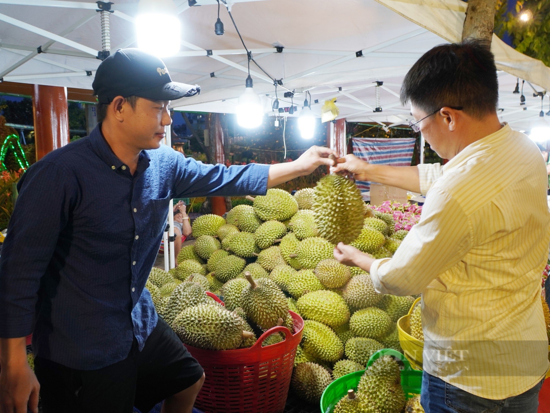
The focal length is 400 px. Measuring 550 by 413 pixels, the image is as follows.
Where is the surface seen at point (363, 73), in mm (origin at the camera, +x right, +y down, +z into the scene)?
(999, -1493, 4490)

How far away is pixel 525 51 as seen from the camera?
394 inches

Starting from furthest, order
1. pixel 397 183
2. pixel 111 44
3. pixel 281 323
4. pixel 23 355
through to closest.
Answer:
1. pixel 111 44
2. pixel 281 323
3. pixel 397 183
4. pixel 23 355

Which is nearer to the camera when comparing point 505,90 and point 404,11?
point 404,11

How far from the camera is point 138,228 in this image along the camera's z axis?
4.90 feet

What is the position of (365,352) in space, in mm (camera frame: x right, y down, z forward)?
(590, 951, 2599)

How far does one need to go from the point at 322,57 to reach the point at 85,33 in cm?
227

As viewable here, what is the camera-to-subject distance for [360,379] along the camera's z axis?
85.8 inches

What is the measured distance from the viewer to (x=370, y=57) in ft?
13.1

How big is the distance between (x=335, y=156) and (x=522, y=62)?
271 centimetres

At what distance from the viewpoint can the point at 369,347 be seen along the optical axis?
2.61 m

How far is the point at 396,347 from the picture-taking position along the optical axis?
2725 mm

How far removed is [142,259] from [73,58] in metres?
3.44

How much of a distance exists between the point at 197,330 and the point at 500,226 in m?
1.57

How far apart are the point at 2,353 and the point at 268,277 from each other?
6.78ft

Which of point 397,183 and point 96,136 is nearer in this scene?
point 96,136

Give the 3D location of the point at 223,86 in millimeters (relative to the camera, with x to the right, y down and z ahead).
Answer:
(-625, -1473, 4924)

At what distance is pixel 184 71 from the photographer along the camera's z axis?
434 cm

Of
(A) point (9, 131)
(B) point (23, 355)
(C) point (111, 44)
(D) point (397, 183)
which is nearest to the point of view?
(B) point (23, 355)

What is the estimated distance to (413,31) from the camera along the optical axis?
339 centimetres

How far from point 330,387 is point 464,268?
47.8 inches

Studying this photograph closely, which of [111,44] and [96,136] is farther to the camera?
[111,44]

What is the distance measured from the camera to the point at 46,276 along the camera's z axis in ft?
4.71
